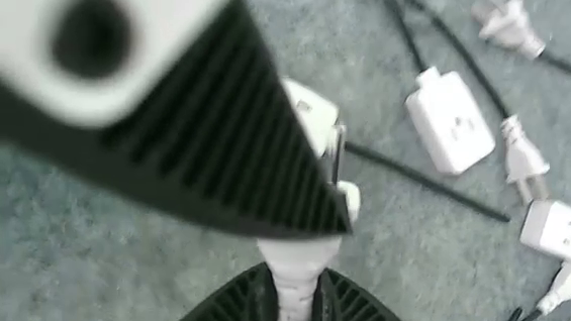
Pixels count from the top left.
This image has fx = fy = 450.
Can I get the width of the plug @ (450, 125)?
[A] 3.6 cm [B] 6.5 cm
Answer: A
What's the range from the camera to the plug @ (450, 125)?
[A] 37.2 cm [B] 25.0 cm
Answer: B
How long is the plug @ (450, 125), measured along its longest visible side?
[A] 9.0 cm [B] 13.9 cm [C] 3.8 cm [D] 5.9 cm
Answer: D
